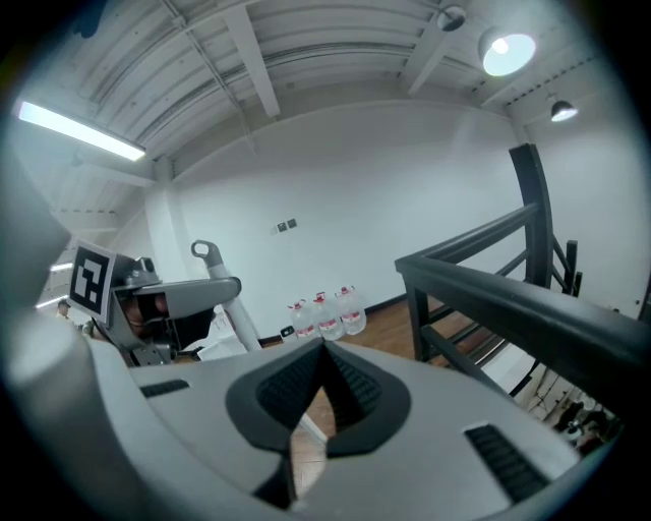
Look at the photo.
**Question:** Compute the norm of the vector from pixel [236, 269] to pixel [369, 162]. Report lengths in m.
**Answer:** around 2.037 m

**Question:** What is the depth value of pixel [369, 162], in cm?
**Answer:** around 159.6 cm

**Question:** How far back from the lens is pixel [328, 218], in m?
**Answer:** around 1.668 m

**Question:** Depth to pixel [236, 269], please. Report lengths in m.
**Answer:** around 1.700 m

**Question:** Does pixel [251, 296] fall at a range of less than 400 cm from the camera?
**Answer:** yep

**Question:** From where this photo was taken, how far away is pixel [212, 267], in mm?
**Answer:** around 152 mm

